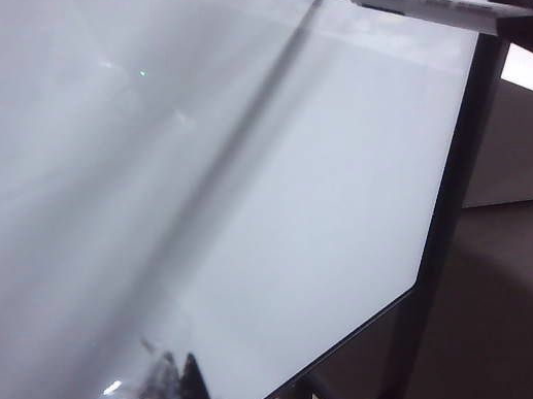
I need to center on the whiteboard at (x=147, y=150). Shift left or right?
Answer:
left
I'd like the distance from the camera to the whiteboard at (x=147, y=150). Roughly is fine.
Answer:
0.28 m
